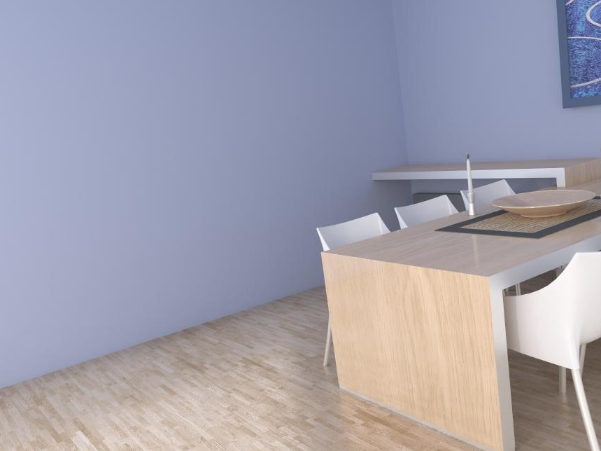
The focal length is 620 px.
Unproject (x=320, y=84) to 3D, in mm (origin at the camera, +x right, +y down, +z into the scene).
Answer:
(159, -1152, 5107)

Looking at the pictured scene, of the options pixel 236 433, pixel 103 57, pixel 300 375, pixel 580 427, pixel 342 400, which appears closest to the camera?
pixel 580 427

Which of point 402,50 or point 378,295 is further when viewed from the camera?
point 402,50

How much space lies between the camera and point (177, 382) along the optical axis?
139 inches

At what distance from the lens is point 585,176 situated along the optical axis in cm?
413

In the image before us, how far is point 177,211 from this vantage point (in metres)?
4.44

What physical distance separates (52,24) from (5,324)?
1.91 meters

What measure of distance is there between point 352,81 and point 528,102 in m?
1.44

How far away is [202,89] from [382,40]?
1823 millimetres

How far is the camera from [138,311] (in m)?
4.32

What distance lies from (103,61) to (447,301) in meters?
2.85

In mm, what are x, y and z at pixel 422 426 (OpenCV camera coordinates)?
(529, 869, 2678)

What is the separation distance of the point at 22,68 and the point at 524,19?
3.43m

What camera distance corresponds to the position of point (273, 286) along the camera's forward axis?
495 centimetres

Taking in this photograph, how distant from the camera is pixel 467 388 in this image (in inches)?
96.1

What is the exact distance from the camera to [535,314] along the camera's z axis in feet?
7.55

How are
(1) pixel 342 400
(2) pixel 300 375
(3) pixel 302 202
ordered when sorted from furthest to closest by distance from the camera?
(3) pixel 302 202 → (2) pixel 300 375 → (1) pixel 342 400

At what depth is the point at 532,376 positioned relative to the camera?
3.02 metres

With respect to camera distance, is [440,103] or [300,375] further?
[440,103]

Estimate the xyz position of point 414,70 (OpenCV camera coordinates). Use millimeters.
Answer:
(989, -1345, 5453)

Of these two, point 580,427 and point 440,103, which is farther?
point 440,103

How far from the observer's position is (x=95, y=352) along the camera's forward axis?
4154 mm

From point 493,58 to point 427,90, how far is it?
0.71 meters
